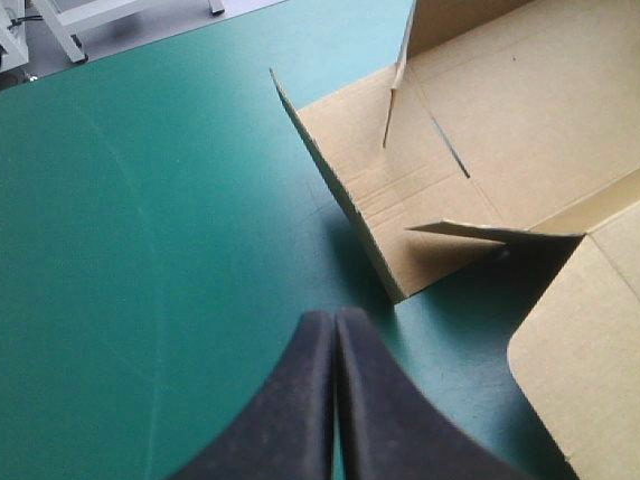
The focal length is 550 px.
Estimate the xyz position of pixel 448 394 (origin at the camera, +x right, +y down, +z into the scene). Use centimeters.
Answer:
(8.8, 10.6, 38.9)

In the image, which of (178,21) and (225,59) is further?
(178,21)

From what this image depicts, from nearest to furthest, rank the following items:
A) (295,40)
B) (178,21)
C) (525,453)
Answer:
(525,453), (295,40), (178,21)

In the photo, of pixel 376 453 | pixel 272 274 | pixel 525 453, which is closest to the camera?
pixel 376 453

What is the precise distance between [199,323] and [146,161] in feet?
0.67

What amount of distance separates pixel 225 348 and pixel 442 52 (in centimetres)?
29.1

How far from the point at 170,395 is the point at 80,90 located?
0.41 metres

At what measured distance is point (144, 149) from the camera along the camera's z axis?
0.58m

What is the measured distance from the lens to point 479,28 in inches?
17.39

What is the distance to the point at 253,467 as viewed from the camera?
6.7cm

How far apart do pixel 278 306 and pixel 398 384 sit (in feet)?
1.21

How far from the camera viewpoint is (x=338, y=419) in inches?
4.24

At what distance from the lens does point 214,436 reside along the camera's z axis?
1.327ft

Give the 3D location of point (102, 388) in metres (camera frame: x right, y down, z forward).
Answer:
(-0.167, 0.114, 0.440)

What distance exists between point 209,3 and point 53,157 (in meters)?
1.69

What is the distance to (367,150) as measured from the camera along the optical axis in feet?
1.33

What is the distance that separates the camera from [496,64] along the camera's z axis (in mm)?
437

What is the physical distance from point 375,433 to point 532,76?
42.7cm

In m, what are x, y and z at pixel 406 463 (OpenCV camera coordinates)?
(0.010, 0.026, 0.066)

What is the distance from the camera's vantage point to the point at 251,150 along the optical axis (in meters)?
0.55

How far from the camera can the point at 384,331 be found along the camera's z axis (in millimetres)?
422

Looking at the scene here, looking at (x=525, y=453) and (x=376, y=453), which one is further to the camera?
(x=525, y=453)
